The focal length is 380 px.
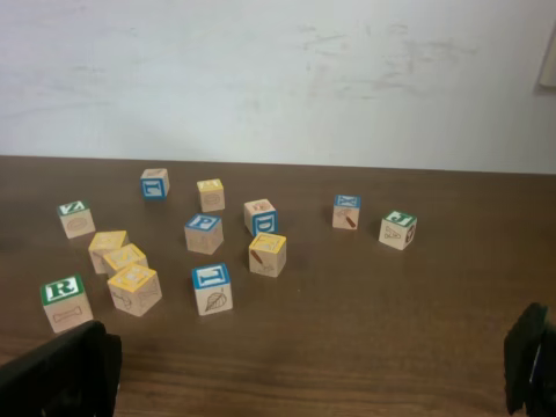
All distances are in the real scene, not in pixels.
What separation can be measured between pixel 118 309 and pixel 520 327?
33.1 cm

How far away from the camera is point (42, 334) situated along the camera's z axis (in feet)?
1.05

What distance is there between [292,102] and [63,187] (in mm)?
364

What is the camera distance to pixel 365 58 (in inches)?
21.25

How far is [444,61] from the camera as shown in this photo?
532mm

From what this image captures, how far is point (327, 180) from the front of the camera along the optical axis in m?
0.58

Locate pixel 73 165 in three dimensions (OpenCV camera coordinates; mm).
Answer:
(-337, -72, 632)

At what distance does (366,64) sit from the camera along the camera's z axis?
543 mm

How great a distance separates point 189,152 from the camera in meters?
0.64

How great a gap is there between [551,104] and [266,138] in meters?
0.44

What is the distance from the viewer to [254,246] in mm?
373

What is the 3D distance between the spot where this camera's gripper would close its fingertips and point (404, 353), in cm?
23.9

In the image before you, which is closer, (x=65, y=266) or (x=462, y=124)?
(x=65, y=266)

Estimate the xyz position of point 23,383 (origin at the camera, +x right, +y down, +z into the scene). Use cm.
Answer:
(-4.3, 3.0, 6.4)

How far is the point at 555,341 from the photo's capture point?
0.246ft

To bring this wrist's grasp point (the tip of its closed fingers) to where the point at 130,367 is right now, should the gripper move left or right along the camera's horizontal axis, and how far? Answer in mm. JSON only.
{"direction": "left", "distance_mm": 115}

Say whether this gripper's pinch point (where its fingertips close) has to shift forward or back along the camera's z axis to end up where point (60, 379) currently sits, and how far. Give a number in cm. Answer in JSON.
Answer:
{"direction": "back", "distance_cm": 2.1}

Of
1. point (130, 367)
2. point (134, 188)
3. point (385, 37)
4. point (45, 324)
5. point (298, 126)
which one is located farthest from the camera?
point (298, 126)

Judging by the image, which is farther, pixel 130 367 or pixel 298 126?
pixel 298 126

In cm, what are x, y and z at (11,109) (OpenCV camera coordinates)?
(-43.5, -16.2, 62.5)

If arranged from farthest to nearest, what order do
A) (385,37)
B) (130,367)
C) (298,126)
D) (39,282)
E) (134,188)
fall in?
(298,126)
(134,188)
(385,37)
(39,282)
(130,367)

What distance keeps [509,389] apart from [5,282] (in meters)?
0.43

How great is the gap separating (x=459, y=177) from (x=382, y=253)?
265mm

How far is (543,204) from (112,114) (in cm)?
66.8

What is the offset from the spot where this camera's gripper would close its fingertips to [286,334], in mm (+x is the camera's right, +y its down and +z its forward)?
(4, 71, 221)

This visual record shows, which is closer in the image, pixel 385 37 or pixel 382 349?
pixel 382 349

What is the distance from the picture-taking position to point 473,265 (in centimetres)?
39.5
